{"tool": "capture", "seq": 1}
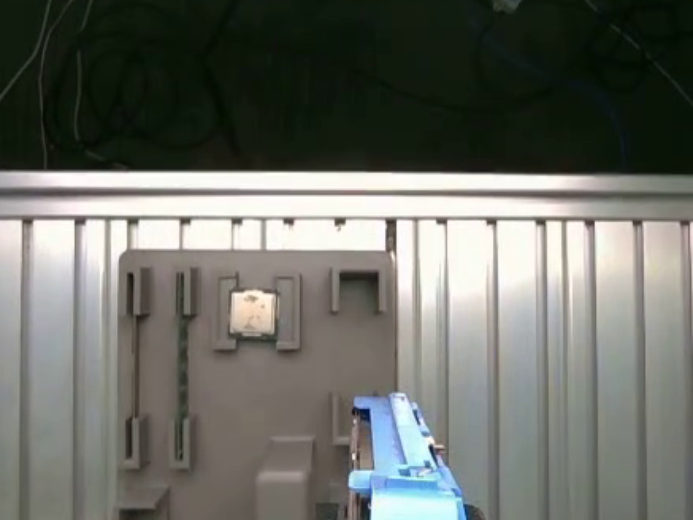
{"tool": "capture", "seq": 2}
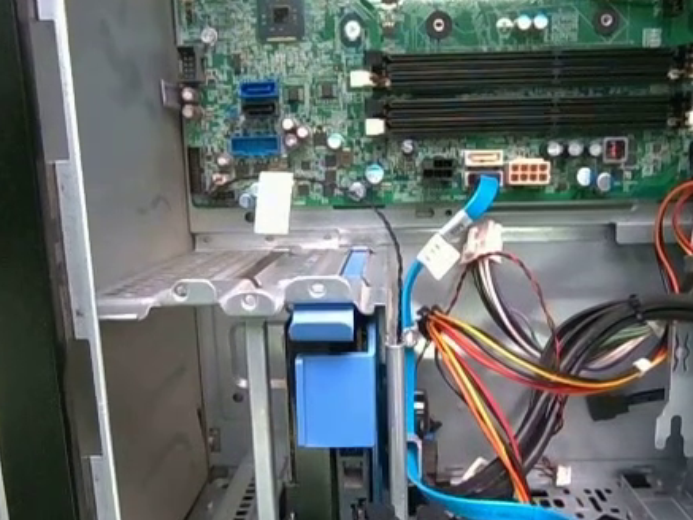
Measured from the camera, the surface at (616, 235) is 1.0ft away.
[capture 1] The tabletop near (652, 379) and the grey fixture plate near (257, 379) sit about 1.0ft from each other.
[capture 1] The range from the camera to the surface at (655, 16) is 4.5ft.
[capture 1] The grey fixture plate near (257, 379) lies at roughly 1.5ft from the camera.
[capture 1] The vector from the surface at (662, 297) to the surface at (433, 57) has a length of 3.2ft.
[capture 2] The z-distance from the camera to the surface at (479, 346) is 0.8ft.
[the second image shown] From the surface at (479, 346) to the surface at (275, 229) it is 0.3ft.
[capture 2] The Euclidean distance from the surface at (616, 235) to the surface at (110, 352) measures 0.8ft.
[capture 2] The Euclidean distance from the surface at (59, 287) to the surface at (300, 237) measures 0.6ft.
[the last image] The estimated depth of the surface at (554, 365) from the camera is 0.9ft.
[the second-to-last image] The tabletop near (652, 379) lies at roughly 1.6ft from the camera.
